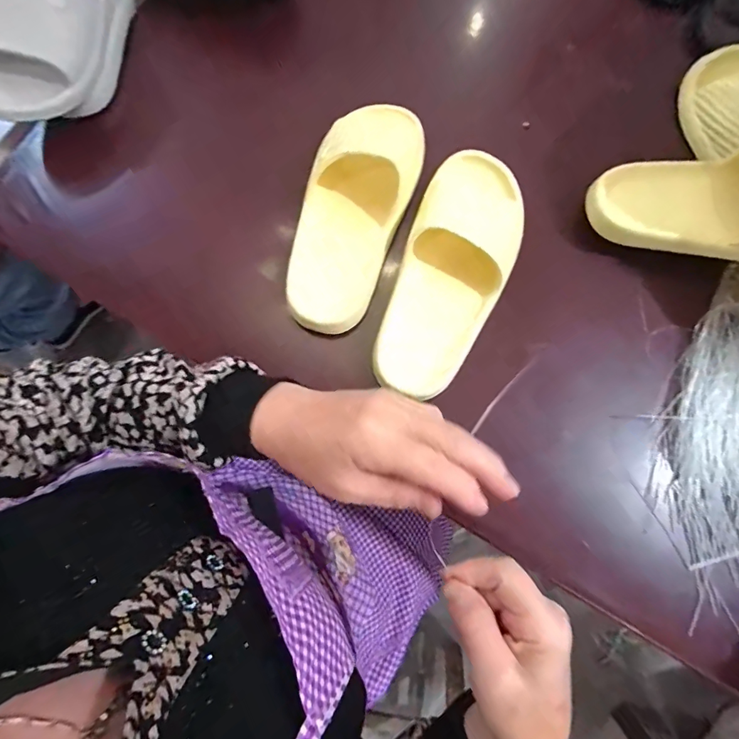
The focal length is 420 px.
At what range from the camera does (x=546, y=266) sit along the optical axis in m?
0.432

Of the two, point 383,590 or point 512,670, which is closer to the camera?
point 512,670

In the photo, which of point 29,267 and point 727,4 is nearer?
point 727,4

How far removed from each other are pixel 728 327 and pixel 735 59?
0.286 m

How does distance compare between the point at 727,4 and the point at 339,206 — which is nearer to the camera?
the point at 339,206

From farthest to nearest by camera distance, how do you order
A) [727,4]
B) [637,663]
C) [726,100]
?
[637,663] > [727,4] > [726,100]

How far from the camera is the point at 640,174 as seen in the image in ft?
1.368

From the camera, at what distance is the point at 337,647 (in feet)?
0.904

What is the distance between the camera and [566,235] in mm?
440

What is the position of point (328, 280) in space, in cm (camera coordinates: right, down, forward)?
(-4.0, -8.6, 41.0)

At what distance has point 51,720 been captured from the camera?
15.5 centimetres

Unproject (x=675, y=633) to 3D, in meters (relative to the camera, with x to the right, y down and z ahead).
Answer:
(0.271, 0.233, 0.376)

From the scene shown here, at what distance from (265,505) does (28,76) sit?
486mm

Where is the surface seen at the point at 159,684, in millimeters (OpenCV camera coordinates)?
(-88, 132, 179)

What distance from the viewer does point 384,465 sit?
230mm

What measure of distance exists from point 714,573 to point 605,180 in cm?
37.7

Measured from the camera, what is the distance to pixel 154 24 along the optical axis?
50.4cm

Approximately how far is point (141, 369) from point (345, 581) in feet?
1.115

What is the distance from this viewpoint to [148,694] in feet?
0.560

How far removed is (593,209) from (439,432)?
326 millimetres

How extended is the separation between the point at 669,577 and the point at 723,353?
21.5 centimetres

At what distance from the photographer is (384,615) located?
53.9 cm

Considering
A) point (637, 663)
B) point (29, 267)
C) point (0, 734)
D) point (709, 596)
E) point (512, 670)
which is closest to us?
point (0, 734)
